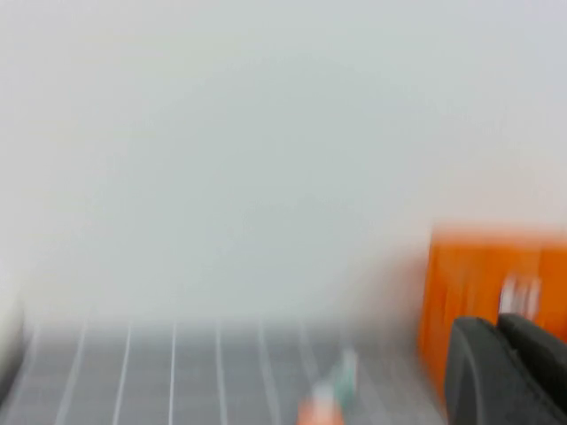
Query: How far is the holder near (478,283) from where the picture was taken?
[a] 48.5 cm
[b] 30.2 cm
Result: [a] 48.5 cm
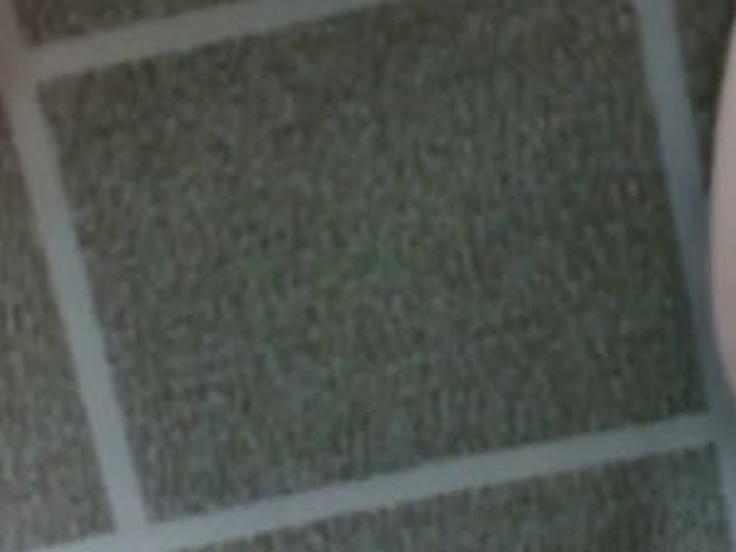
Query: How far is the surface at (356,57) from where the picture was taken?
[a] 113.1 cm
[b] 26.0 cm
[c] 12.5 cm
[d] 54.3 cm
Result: [c] 12.5 cm
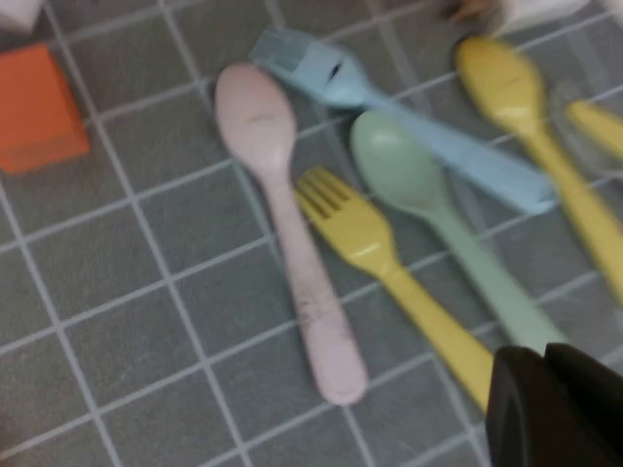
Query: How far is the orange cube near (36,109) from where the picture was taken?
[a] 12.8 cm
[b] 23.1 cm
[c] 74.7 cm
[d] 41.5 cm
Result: [b] 23.1 cm
